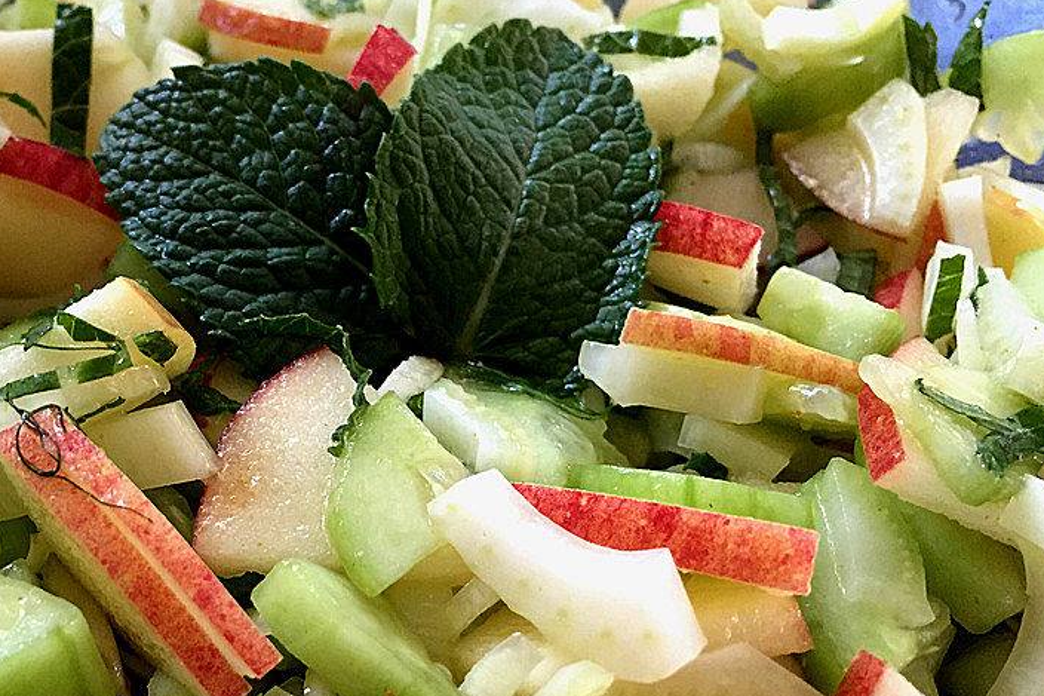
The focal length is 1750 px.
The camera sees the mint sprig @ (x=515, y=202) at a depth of 22.2 centimeters.
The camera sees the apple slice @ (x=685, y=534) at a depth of 18.1 centimeters.
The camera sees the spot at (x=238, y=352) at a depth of 21.5 centimeters.
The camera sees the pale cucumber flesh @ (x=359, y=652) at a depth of 17.7 centimeters.
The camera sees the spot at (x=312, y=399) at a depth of 20.4 centimeters.
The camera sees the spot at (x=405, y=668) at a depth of 17.8 centimeters.
